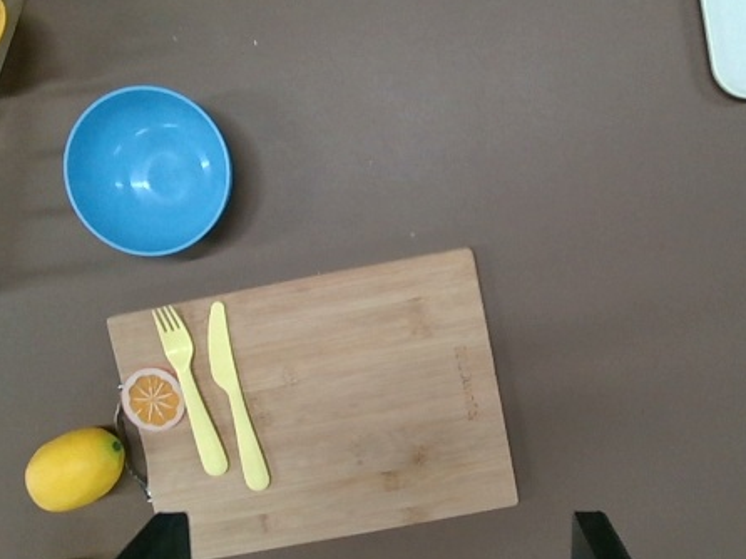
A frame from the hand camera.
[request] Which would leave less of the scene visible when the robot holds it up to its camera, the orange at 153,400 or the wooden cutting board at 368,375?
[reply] The wooden cutting board
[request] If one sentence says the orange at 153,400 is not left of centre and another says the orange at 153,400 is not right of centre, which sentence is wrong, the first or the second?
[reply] The first
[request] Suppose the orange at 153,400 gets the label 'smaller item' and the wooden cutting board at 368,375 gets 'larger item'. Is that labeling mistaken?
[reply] No
